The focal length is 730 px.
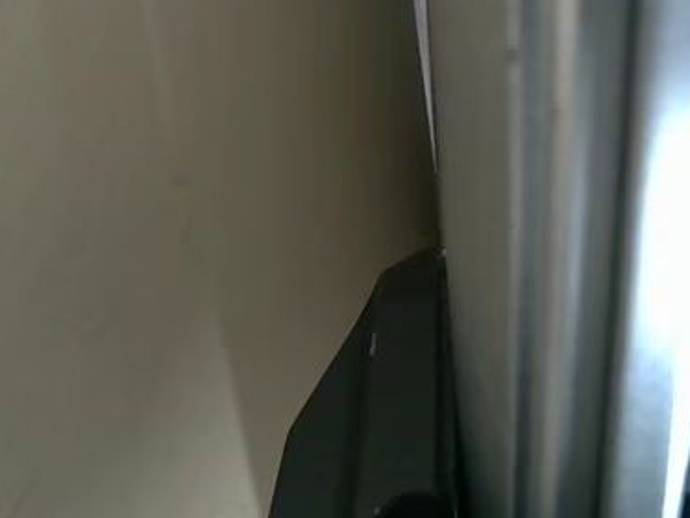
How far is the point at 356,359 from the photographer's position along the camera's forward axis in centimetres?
7.2

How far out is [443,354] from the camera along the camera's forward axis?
0.071m

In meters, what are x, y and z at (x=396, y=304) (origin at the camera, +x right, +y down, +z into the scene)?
(0.005, 0.005, 0.075)

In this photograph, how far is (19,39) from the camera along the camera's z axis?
90 mm

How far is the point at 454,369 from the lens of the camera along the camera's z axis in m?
0.068

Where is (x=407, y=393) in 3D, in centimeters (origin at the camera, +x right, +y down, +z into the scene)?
(0.6, 1.2, 6.8)

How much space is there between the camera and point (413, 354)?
7.0cm

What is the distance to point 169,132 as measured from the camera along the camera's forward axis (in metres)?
0.100

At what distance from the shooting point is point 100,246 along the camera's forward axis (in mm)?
98

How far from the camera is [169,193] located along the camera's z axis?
3.99 inches

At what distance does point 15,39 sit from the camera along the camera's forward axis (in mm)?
89

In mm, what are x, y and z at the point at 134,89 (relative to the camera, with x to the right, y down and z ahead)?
(-27, -22, 97)
